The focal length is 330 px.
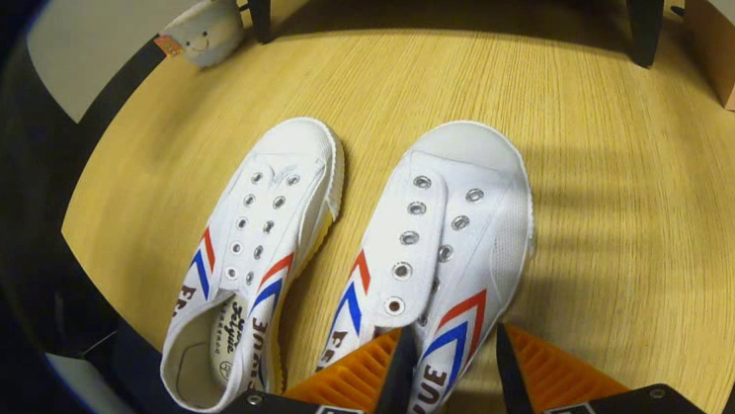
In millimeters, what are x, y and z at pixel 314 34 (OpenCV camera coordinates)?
(-79, -232, 329)

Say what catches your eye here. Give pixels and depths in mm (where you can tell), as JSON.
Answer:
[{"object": "small pale soft toy", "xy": [207, 32]}, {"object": "light wood-grain floor", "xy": [657, 221], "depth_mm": 136}]

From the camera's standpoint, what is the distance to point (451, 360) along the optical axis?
0.116 m

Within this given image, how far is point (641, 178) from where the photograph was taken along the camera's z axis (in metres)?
0.150

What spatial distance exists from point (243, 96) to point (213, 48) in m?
0.134

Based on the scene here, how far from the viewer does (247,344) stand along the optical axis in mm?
137

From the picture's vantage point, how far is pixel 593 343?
0.404ft

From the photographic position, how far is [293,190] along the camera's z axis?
0.610 ft

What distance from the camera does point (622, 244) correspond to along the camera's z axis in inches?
5.51

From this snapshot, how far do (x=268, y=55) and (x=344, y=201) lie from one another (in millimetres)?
261

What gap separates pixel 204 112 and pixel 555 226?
36.6 centimetres

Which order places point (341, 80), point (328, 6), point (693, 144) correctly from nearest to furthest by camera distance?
point (693, 144) → point (341, 80) → point (328, 6)

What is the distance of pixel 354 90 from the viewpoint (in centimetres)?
25.6

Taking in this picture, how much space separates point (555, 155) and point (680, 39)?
297 millimetres

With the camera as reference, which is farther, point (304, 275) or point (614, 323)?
point (304, 275)

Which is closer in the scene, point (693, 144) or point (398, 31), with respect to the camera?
point (693, 144)

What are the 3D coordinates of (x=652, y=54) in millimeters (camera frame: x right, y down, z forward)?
(244, -158, 162)

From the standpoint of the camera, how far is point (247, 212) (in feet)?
0.623
